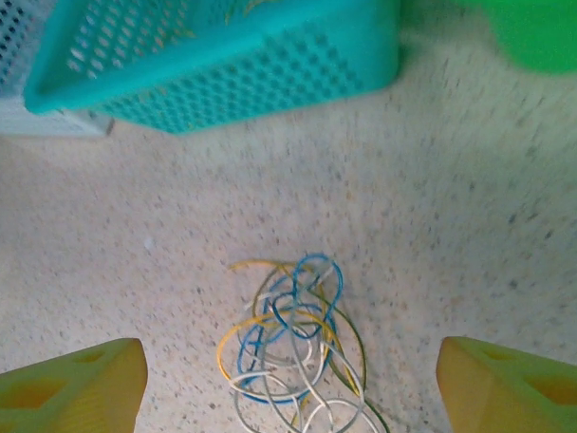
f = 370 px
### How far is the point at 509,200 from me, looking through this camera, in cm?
approx. 18.2 centimeters

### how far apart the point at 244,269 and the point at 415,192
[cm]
approx. 11.7 centimeters

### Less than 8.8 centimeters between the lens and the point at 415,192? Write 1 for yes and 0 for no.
0

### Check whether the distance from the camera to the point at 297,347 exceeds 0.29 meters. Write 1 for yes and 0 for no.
0

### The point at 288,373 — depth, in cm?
approx. 20.8 centimeters

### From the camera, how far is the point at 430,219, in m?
approx. 0.198 meters

